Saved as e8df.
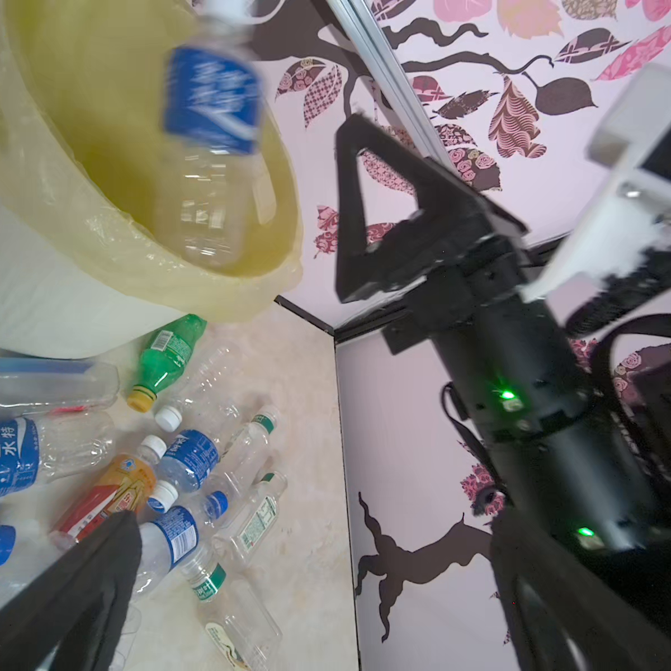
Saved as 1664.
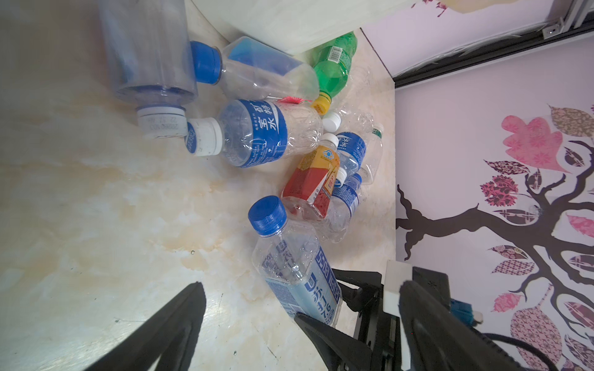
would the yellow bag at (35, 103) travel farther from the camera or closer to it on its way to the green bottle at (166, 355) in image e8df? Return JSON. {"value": "farther"}
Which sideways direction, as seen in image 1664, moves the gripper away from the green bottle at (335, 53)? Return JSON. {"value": "left"}
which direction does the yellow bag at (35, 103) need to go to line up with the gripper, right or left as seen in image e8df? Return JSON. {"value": "right"}
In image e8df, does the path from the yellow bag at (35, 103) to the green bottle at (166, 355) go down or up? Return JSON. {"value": "down"}
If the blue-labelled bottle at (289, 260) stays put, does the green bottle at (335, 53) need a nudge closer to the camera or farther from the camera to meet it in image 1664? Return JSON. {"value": "closer"}
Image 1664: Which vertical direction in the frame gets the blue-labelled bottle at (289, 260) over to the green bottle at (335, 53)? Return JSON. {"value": "up"}
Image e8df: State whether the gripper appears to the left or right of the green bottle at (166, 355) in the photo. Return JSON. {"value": "right"}
